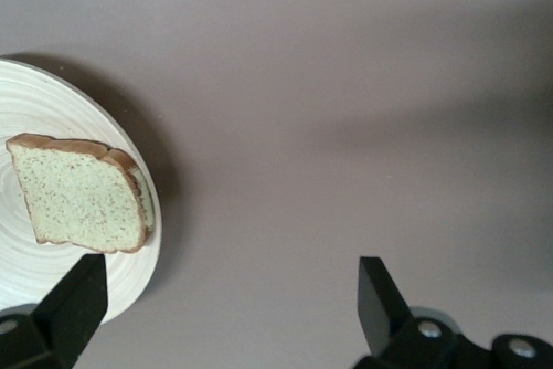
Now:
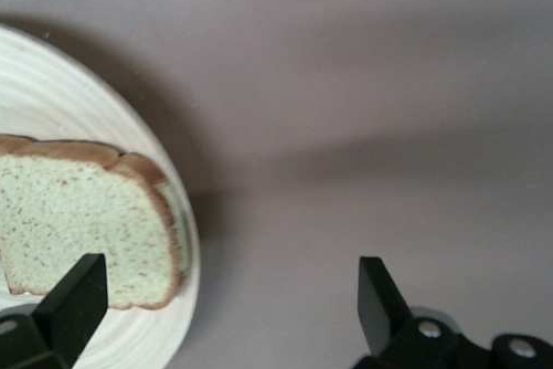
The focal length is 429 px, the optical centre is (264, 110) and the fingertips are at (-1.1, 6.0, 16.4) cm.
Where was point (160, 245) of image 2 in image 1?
[132, 208]
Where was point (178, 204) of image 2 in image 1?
[144, 182]
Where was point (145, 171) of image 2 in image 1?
[122, 161]
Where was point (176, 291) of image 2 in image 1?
[144, 240]
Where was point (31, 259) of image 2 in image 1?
[51, 218]
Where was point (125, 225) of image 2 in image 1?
[110, 195]
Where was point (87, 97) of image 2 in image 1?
[86, 112]
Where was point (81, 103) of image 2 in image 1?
[83, 115]
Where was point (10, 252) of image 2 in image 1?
[37, 213]
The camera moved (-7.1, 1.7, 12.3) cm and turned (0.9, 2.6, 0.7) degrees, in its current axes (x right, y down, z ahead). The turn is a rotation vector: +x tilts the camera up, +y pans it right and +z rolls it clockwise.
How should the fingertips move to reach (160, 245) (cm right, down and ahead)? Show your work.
Same point in image 1: (132, 208)
Lens distortion: small
With the camera's turn undone = (132, 208) rotated by (-0.9, -2.6, -0.7) degrees = (111, 218)
Shift in x = 111 - 160 = -49 px
Pixels from centre = 111 - 264 = -153 px
Depth = (focal length * move right - pixels from centre * move ahead) / shift = (429 * (-7.1) - (-153) * 12.3) / (-49) = (-3045.9 - (-1881.9)) / (-49) = -1164 / (-49) = 23.8 cm
Right of the camera = (x - centre x) * depth / focal length = (160 - 264) * 23.8 / 429 = -5.8 cm
Down from the camera = (y - centre y) * depth / focal length = (245 - 110) * 23.8 / 429 = 7.5 cm
Offset = (right, down, depth) - fingertips = (-5.8, 7.5, 23.8) - (-1.1, 6.0, 16.4) = (-4.7, 1.5, 7.4) cm
Between the fingers? no
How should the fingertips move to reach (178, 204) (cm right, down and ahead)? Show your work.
Same point in image 1: (144, 182)
Lens distortion: small
With the camera's turn undone = (144, 182) rotated by (-0.9, -2.6, -0.7) degrees = (123, 192)
Shift in x = 123 - 178 = -55 px
Pixels from centre = 123 - 264 = -141 px
Depth = (focal length * move right - pixels from centre * move ahead) / shift = (429 * (-7.1) - (-141) * 12.3) / (-55) = (-3045.9 - (-1734.3)) / (-55) = -1311.6 / (-55) = 23.8 cm
Right of the camera = (x - centre x) * depth / focal length = (178 - 264) * 23.8 / 429 = -4.8 cm
Down from the camera = (y - centre y) * depth / focal length = (204 - 110) * 23.8 / 429 = 5.2 cm
Offset = (right, down, depth) - fingertips = (-4.8, 5.2, 23.8) - (-1.1, 6.0, 16.4) = (-3.7, -0.8, 7.4) cm
Between the fingers? no
